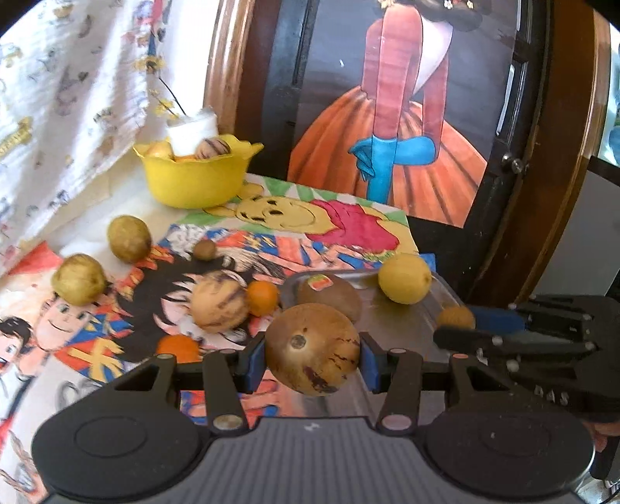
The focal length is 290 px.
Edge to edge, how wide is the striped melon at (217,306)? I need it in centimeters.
Roughly 4.9 cm.
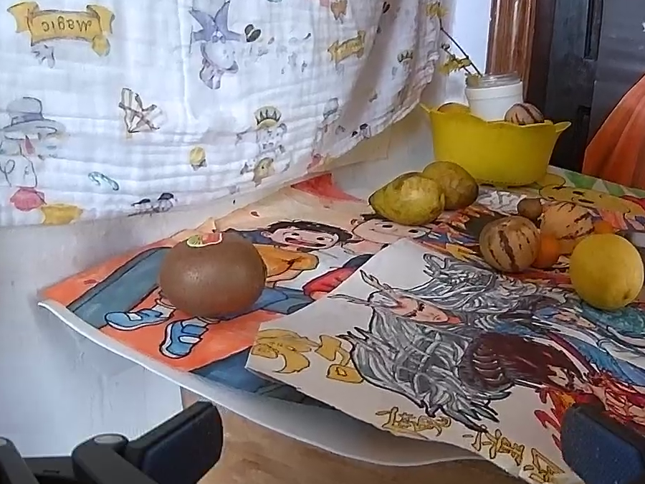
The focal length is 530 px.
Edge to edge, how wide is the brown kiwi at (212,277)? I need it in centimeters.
Roughly 4.5 cm.
